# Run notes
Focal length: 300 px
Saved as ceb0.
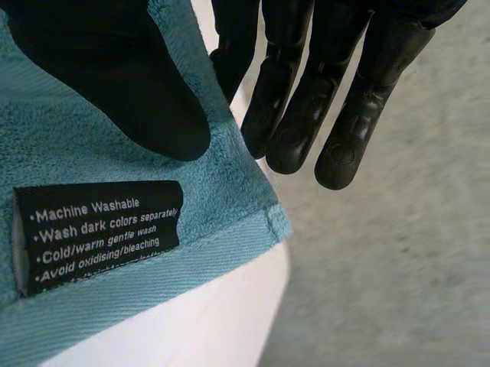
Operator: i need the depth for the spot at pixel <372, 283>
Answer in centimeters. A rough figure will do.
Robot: 56 centimeters or so.
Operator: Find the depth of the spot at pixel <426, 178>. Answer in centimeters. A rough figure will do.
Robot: It's roughly 49 centimeters from the lens.
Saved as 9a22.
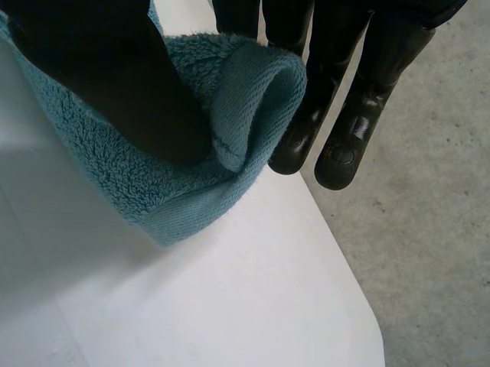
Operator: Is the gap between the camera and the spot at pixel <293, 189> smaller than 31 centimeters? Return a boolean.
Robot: false
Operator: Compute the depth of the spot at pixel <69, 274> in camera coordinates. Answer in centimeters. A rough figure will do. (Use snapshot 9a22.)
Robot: Around 14 centimeters.
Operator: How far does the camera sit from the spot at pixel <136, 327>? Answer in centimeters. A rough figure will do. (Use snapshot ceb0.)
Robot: 21 centimeters from the camera.
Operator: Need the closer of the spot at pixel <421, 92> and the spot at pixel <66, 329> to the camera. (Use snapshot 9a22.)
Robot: It looks like the spot at pixel <66, 329> is nearer.
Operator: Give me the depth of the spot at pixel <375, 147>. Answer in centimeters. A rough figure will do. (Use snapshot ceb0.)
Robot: About 50 centimeters from the camera.
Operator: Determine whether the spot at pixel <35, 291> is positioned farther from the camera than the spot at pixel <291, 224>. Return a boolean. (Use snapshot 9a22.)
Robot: false
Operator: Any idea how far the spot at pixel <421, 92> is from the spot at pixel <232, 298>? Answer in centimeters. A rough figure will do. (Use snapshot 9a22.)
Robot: Looks like 51 centimeters.
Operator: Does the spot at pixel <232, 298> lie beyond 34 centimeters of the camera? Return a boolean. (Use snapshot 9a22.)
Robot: false
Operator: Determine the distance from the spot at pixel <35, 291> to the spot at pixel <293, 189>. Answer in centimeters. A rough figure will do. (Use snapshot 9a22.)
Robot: Somewhere around 45 centimeters.
